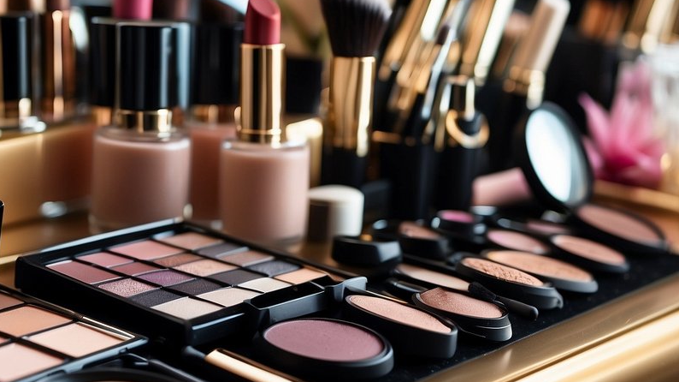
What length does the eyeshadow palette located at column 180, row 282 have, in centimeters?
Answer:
12.0 cm or so.
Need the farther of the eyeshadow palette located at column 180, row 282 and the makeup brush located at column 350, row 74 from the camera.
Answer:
the makeup brush
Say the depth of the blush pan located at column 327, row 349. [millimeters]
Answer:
Roughly 526 mm from the viewpoint.
